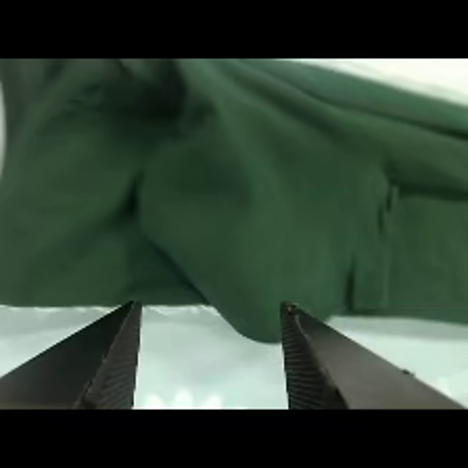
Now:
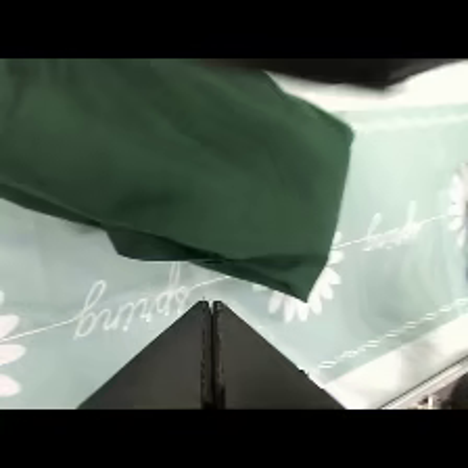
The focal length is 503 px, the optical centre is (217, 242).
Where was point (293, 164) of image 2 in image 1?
out of view
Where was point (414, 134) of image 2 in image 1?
out of view
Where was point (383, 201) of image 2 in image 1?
out of view
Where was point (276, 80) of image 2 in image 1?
out of view
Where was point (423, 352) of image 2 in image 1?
out of view
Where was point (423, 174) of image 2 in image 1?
out of view
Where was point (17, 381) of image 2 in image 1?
out of view
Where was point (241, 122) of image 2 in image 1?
out of view
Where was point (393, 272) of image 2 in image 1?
out of view
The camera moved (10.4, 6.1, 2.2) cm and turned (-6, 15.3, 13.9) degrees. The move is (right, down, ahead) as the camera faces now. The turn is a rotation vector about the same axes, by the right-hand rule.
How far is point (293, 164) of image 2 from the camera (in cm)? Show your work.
Same point in image 1: out of view, so can't triangulate
Estimated depth: about 46.2 cm
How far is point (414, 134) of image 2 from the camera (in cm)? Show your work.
Same point in image 1: out of view, so can't triangulate
Estimated depth: about 56.3 cm
